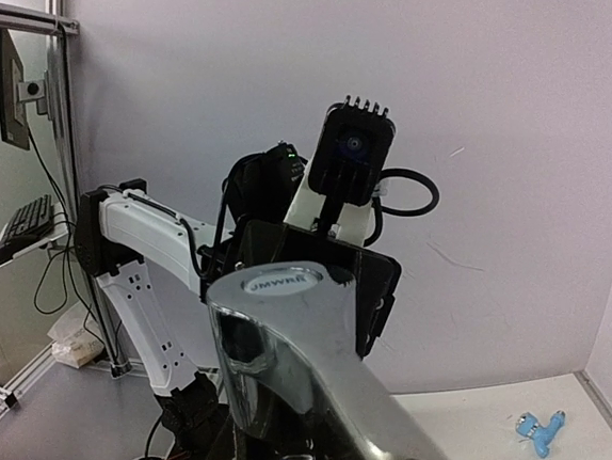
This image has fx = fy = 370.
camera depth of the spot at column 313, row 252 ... 7.6 inches
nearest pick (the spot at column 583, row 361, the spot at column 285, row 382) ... the spot at column 285, row 382
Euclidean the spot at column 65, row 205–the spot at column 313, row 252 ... 25.5 inches
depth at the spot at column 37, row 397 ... 23.8 inches
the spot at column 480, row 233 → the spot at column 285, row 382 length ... 22.8 inches
